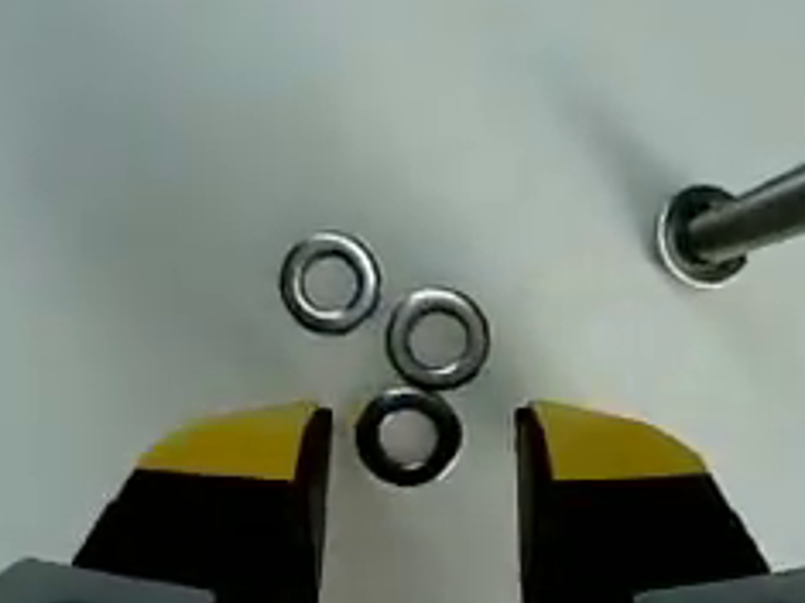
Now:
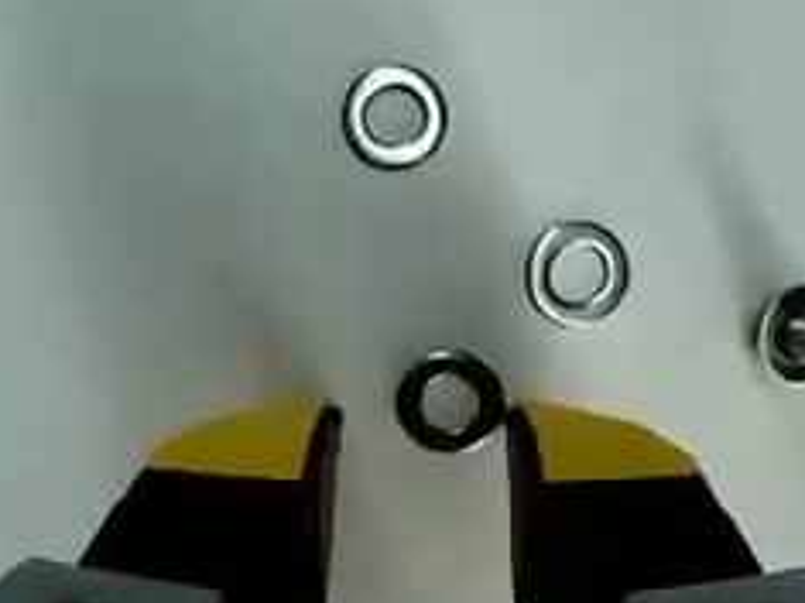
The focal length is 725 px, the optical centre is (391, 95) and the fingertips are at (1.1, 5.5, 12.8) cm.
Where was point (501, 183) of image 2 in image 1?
[393, 181]
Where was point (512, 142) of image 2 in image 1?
[394, 139]
